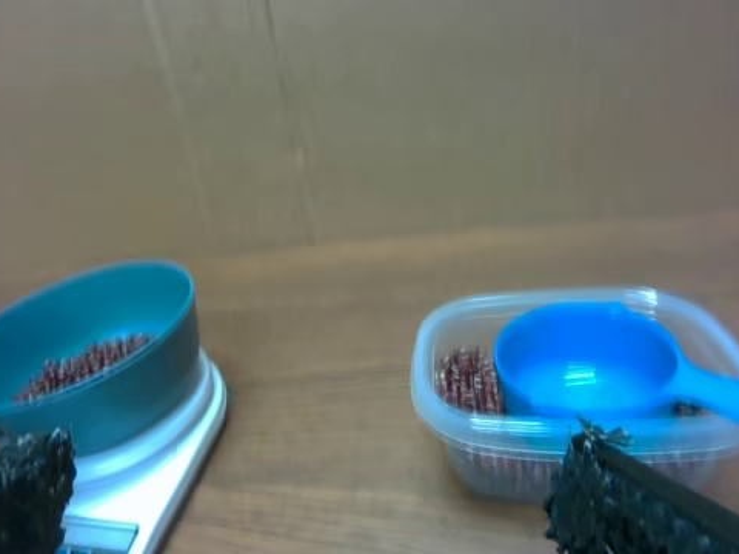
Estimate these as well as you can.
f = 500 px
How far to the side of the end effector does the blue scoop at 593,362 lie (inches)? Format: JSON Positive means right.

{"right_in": 6.3}

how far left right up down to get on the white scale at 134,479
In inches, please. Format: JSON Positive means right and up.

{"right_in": -4.6, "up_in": -6.8}

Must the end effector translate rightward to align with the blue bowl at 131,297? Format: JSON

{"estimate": false}

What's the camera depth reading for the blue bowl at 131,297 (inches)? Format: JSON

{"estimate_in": 16.3}

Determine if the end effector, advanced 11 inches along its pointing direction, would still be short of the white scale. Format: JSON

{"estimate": false}

